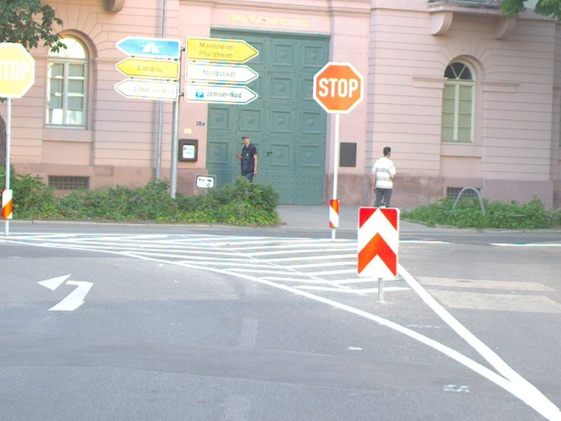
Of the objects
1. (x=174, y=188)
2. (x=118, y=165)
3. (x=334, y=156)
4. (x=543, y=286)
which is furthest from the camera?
(x=334, y=156)

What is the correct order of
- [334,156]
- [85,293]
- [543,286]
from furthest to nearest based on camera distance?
[334,156] > [543,286] > [85,293]

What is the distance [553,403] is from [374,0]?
37.7 metres

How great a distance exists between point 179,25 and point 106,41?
6.18ft

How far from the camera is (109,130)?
46.5 metres

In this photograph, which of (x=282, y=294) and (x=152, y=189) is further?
(x=152, y=189)

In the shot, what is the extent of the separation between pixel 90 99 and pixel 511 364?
32.9 meters

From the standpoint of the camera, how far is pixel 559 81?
51.1m

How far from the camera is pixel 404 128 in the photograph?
162ft

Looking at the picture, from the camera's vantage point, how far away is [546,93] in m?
50.9

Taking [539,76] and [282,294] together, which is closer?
[282,294]

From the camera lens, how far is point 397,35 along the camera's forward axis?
49.2 meters

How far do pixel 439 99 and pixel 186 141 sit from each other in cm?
724

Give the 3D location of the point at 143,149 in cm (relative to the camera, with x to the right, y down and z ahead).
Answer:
(-343, -153, 4669)

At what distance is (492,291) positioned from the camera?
23.0m

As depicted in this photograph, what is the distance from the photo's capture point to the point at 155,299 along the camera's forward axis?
20435mm

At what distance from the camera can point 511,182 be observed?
50.5m

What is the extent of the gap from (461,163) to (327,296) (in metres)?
29.9

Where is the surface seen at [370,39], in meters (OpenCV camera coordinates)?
(2.39, -4.51, 49.39)

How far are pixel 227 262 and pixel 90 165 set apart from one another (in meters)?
20.1

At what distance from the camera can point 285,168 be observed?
1929 inches

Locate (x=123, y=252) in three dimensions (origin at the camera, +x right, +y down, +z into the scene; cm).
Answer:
(-236, 63, 2813)

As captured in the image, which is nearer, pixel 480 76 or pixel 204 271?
pixel 204 271
